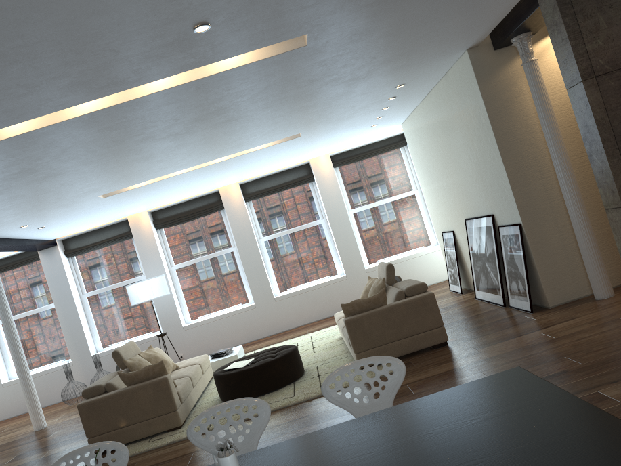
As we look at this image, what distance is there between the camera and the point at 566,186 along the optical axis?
6347 millimetres

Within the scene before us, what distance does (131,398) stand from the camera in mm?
6262

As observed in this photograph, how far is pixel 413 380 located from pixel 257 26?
3.34m

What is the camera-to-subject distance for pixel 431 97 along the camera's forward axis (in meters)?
8.52

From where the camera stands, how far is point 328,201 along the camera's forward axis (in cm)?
1162

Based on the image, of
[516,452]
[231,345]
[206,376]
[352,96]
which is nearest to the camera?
[516,452]

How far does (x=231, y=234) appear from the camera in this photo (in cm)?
1191

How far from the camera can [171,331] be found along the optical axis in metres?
11.5

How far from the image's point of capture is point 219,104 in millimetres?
5733

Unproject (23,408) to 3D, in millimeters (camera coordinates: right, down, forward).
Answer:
(-5493, 3362, 11347)

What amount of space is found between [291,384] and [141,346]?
560 centimetres

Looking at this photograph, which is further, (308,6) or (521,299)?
(521,299)

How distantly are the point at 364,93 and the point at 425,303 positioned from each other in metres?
2.64

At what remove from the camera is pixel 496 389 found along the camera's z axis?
230 cm

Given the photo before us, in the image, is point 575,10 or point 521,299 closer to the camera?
point 575,10

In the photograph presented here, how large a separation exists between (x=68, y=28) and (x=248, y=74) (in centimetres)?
199

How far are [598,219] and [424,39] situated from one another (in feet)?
9.33

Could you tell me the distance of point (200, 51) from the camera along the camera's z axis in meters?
4.24

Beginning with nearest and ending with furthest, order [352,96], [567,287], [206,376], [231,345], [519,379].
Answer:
[519,379] < [567,287] < [352,96] < [206,376] < [231,345]

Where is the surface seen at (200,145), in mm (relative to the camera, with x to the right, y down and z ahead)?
(-1330, -1056, 7217)

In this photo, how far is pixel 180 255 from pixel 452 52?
7112mm

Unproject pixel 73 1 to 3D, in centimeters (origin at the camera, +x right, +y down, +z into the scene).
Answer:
(-119, -117, 301)
